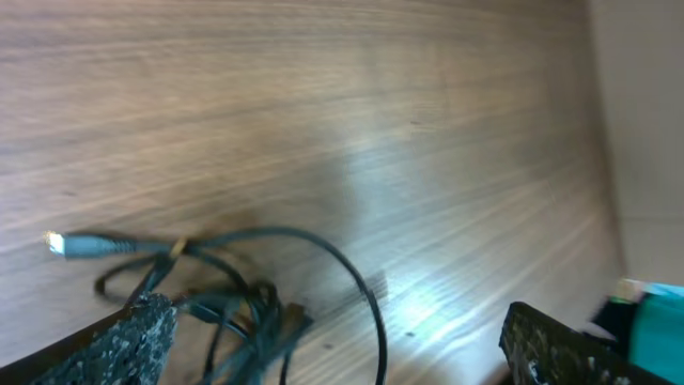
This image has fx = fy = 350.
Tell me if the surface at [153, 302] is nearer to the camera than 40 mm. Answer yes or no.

No.

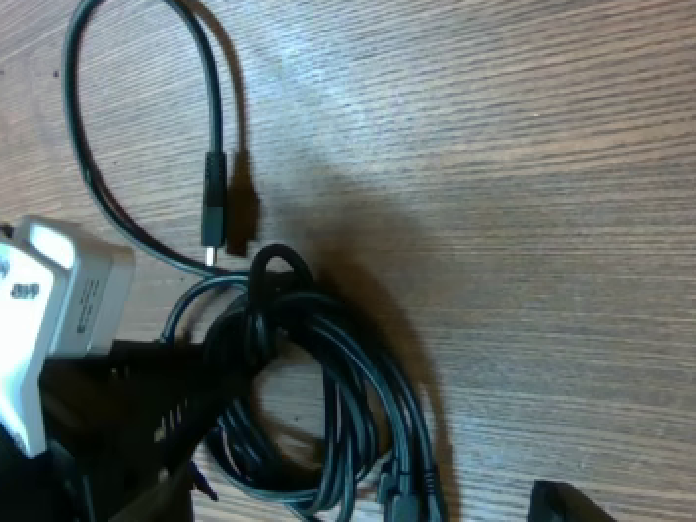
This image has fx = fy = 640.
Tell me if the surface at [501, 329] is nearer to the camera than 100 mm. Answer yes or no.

No.

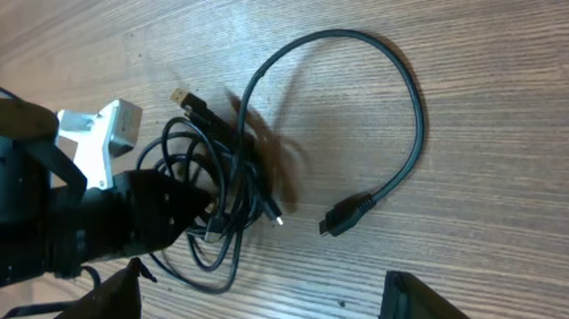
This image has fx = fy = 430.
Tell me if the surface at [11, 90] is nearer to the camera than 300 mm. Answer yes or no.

No.

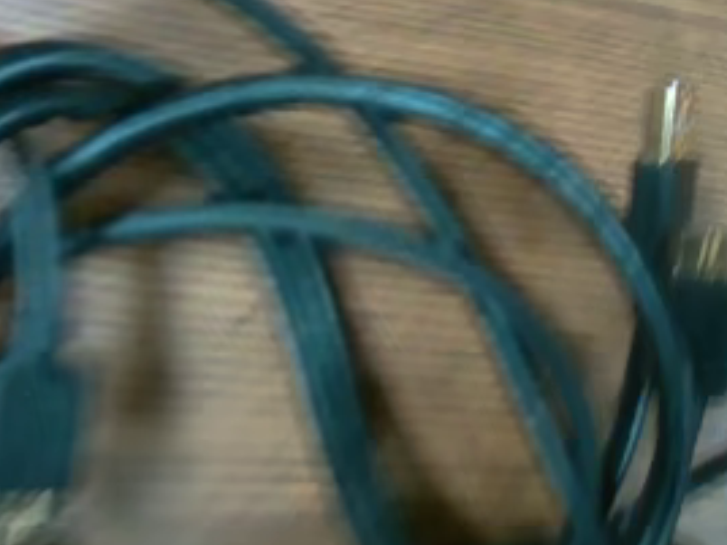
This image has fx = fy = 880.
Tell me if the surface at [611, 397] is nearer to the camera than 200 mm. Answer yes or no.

Yes.

